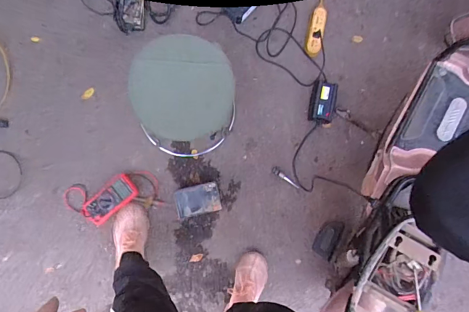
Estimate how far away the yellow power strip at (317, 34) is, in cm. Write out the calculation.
Edges: (320, 4), (311, 57)
Actual size: about 19.4 cm
Size in the image = sqrt((320 - 311)^2 + (57 - 4)^2) = 54 px
Focal length: about 350 px
Distance from the camera = focal length * actual size / size in the image = 350 * 19.4 / 54 = 125.7 cm
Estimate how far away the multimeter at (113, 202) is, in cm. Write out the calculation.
Edges: (86, 218), (133, 181)
Actual size: about 20.7 cm
Size in the image = sqrt((133 - 86)^2 + (218 - 181)^2) = 60 px
Distance from the camera = focal length * actual size / size in the image = 350 * 20.7 / 60 = 120.8 cm
